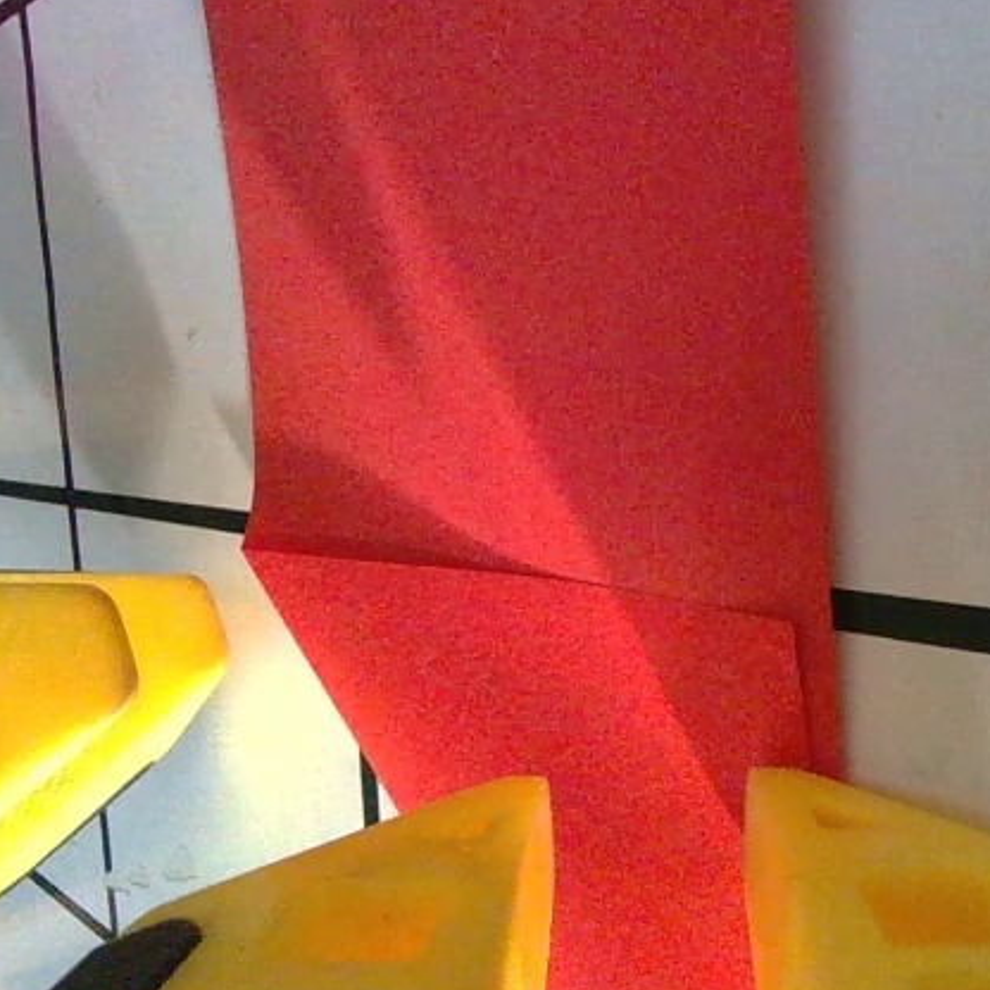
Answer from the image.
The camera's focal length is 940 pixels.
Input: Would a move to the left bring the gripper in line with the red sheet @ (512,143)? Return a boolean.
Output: True
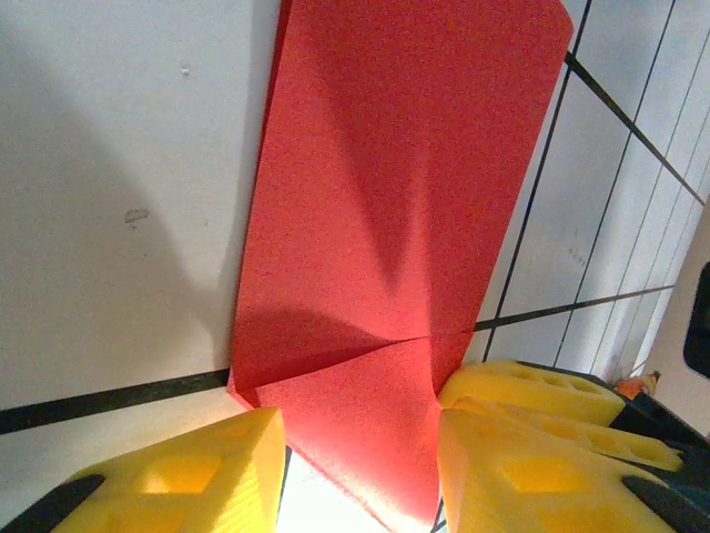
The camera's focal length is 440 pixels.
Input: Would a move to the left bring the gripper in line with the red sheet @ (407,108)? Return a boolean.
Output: False
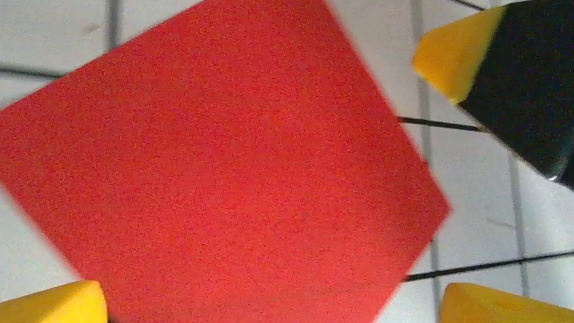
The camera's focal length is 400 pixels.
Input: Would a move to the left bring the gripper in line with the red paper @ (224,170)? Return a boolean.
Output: True
